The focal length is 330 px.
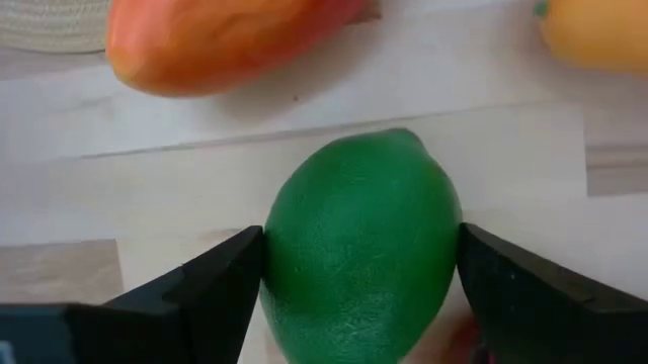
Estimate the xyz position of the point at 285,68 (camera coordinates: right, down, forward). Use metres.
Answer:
(-0.018, -0.051, 0.145)

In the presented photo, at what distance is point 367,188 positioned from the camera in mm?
92

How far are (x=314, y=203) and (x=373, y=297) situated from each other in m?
0.030

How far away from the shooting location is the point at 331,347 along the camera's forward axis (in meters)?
0.089

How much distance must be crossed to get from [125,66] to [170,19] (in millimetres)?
22

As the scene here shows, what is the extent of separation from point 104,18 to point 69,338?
17.0 cm

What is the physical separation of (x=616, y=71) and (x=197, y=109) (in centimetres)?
16.5

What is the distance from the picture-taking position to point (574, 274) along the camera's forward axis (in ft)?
0.232

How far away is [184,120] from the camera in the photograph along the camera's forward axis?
15.3cm

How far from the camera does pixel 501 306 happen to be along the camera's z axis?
0.081 meters

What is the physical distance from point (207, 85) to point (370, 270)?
0.083 meters

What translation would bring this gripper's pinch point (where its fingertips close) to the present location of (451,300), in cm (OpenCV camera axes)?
(4.3, 3.2, 3.2)

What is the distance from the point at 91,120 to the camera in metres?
0.160

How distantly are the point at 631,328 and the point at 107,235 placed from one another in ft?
0.632

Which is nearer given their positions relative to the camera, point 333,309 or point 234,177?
point 333,309

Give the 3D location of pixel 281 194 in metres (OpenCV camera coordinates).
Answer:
(-0.014, 0.004, 0.106)

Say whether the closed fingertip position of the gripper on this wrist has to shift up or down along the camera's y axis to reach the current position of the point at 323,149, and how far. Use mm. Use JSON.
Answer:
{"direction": "up", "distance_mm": 30}

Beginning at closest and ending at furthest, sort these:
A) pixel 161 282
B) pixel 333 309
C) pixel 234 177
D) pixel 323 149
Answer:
1. pixel 161 282
2. pixel 333 309
3. pixel 323 149
4. pixel 234 177

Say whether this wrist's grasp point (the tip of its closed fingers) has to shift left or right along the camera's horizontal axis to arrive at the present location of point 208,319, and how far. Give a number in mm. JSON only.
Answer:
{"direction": "left", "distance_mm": 34}

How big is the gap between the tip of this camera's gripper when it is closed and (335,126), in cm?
5.5

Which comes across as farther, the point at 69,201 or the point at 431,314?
the point at 69,201

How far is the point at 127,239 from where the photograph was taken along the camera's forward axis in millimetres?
162

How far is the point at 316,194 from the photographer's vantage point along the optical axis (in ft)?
0.311

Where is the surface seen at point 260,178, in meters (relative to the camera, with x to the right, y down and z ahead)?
(-0.029, -0.002, 0.149)

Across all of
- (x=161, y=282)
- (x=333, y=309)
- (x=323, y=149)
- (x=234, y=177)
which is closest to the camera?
(x=161, y=282)

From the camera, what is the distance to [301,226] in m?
0.093

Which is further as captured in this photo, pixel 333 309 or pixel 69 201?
pixel 69 201
